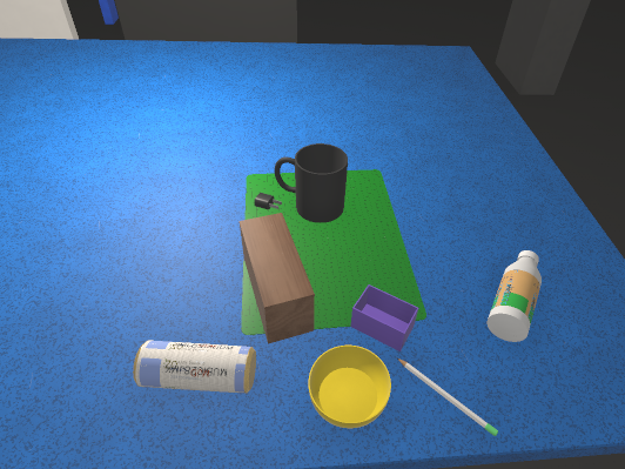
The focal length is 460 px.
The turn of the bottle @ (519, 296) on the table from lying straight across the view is 59 deg.
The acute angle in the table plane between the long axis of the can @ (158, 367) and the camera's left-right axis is 5 deg.
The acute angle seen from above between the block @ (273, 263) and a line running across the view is 72 deg.
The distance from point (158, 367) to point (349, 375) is 0.23 m.
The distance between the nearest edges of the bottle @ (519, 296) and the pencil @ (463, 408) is 0.12 m.
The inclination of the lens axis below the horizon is 45 deg.
